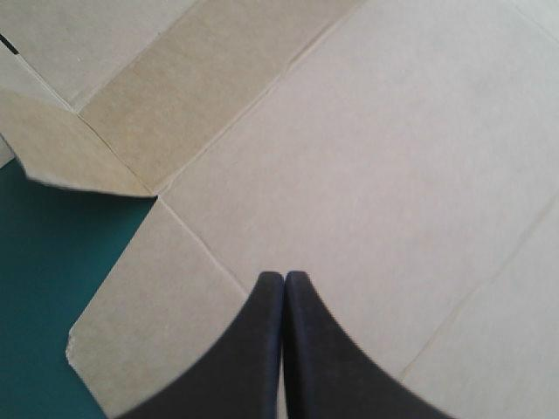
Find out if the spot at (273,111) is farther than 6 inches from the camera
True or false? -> True.
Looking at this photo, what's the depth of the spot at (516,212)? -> ~11.7 inches.
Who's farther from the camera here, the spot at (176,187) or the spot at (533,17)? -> The spot at (533,17).
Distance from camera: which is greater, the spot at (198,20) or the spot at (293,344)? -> The spot at (198,20).
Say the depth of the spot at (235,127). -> ~12.5 inches.
